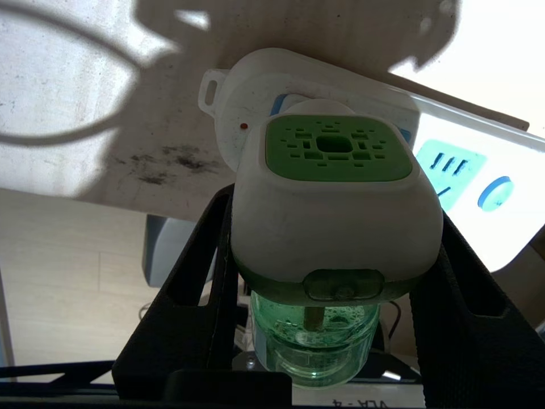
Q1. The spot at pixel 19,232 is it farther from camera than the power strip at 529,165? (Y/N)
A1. Y

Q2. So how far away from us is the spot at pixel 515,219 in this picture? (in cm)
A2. 22.1 cm.

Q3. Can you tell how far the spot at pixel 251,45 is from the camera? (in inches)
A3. I'd say 6.5 in.

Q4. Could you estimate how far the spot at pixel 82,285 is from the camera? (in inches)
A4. Depth: 51.4 in.

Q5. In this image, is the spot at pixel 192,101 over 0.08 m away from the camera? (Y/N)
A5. Y

